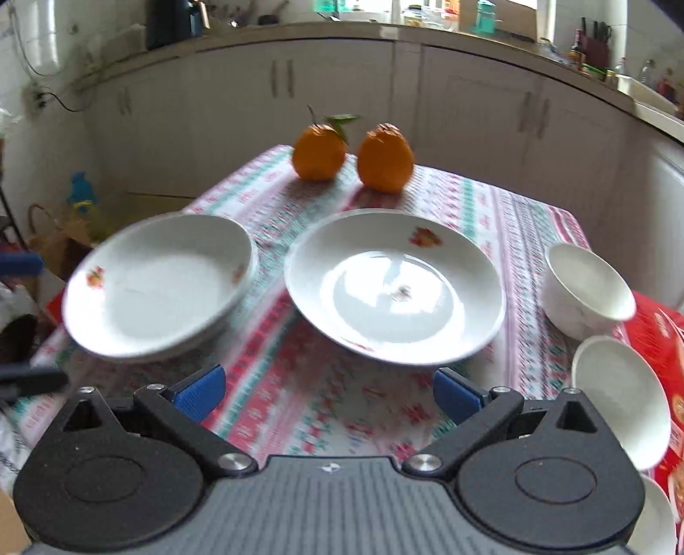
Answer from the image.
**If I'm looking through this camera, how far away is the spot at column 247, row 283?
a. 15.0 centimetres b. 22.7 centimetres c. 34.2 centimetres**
b. 22.7 centimetres

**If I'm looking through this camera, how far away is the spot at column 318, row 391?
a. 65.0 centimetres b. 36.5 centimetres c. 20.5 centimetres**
c. 20.5 centimetres

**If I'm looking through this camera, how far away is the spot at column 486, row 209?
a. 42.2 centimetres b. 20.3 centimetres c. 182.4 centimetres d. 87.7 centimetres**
a. 42.2 centimetres

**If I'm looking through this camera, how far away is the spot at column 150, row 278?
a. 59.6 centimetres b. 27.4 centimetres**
b. 27.4 centimetres

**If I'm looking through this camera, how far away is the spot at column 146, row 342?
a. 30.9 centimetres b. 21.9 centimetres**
b. 21.9 centimetres

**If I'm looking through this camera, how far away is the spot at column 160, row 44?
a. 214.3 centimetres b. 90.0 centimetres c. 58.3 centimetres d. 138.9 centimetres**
b. 90.0 centimetres

